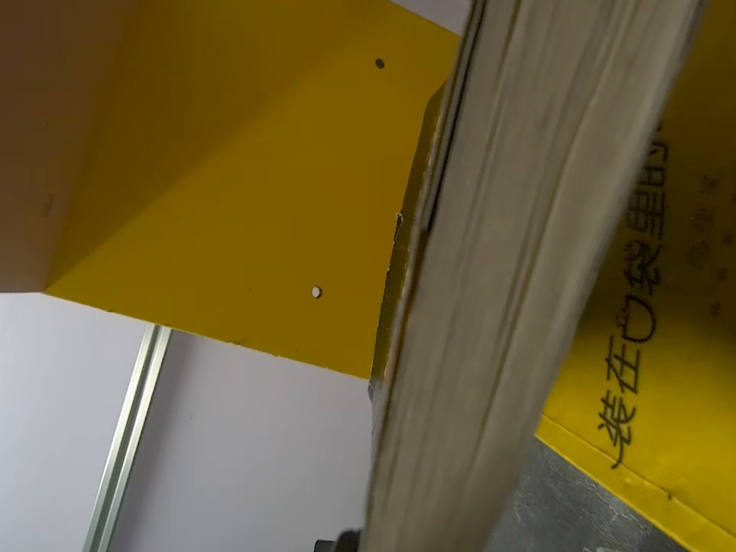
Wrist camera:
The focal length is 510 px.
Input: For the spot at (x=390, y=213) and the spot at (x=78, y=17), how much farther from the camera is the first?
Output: Roughly 97 mm farther from the camera.
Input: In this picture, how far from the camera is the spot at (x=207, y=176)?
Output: Roughly 270 mm from the viewpoint.
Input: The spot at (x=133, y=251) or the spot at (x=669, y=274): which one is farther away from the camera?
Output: The spot at (x=133, y=251) is the farther one.
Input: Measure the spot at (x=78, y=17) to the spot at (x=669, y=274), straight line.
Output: The distance is about 221 mm.
